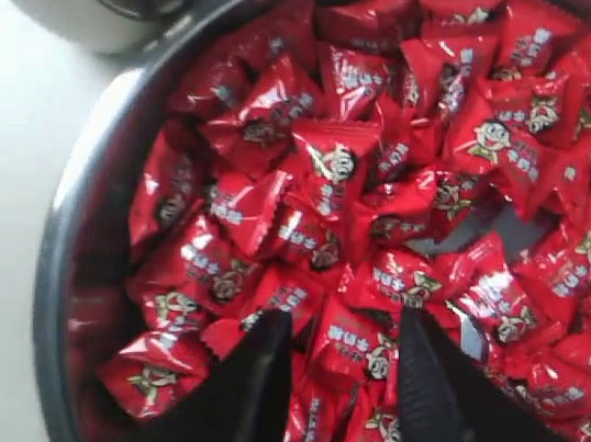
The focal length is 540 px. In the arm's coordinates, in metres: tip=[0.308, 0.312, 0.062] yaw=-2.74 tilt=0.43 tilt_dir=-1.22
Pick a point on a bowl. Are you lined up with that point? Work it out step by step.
Bowl: pixel (86, 318)
Going straight down, the gripper lands at: (339, 309)
Gap right in the picture: about -0.077 m
Gap up in the picture: about -0.001 m
Picture right, in the arm's axes = (cos(yaw), sin(yaw)) = (cos(-2.74), sin(-2.74)) = (-0.920, -0.391)
Picture up, in the arm's axes = (-sin(yaw), cos(yaw)) = (0.391, -0.920)
Move = gap right * picture right + gap up * picture up = -0.077 * (-0.920, -0.391) + (-0.001) * (0.391, -0.920) = (0.070, 0.031) m
New position = tip + move = (0.308, 0.312) + (0.070, 0.031) = (0.378, 0.343) m
Length of the move = sqrt(0.070^2 + 0.031^2) = 0.077 m
Lined up (within 0.02 m)? 0.077 >= 0.02, so no
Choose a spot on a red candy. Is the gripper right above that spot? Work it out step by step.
Red candy: pixel (249, 135)
Going straight down, the gripper lands at: (339, 309)
Gap right in the picture: about -0.032 m
Gap up in the picture: about 0.058 m
Picture right, in the arm's axes = (cos(yaw), sin(yaw)) = (cos(-2.74), sin(-2.74)) = (-0.920, -0.391)
Picture up, in the arm's axes = (-sin(yaw), cos(yaw)) = (0.391, -0.920)
Move = gap right * picture right + gap up * picture up = -0.032 * (-0.920, -0.391) + 0.058 * (0.391, -0.920) = (0.052, -0.041) m
New position = tip + move = (0.308, 0.312) + (0.052, -0.041) = (0.360, 0.271) m
Length of the move = sqrt(0.052^2 + (-0.041)^2) = 0.066 m
Lined up (within 0.02 m)? 0.066 >= 0.02, so no
